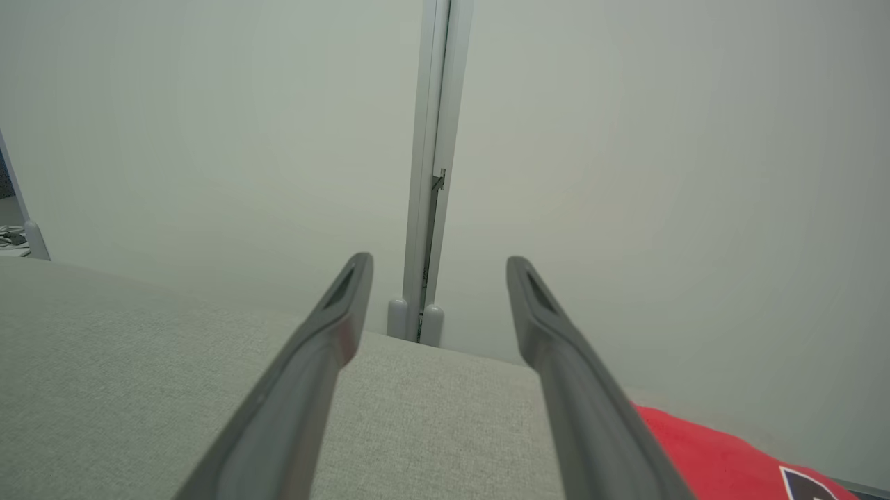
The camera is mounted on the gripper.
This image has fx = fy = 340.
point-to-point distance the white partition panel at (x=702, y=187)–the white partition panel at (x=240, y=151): 0.751 m
